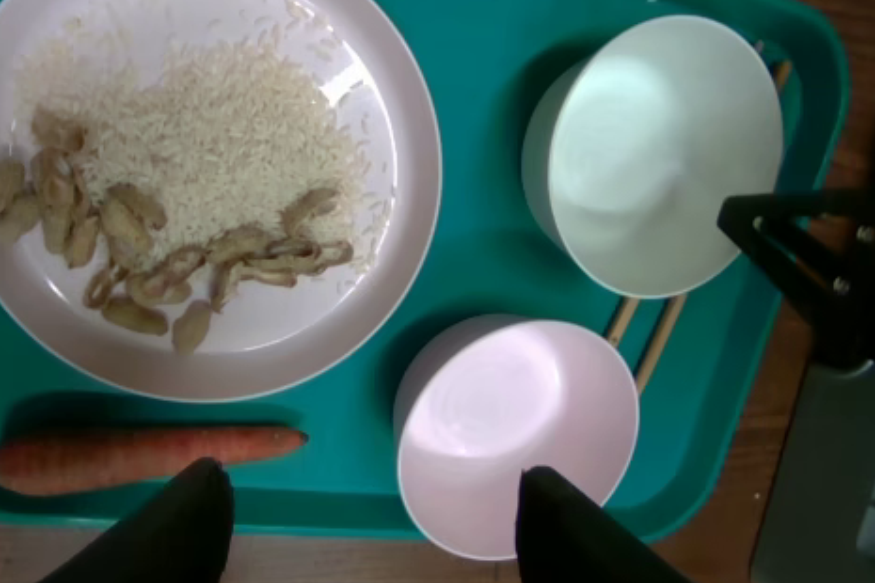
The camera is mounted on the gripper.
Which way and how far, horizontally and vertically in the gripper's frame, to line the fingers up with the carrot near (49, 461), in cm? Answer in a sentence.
It's 13.2 cm to the left and 10.4 cm down.
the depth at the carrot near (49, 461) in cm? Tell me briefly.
24.6 cm or so.
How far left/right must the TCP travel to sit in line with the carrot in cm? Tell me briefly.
Roughly 13.2 cm to the left for the carrot.
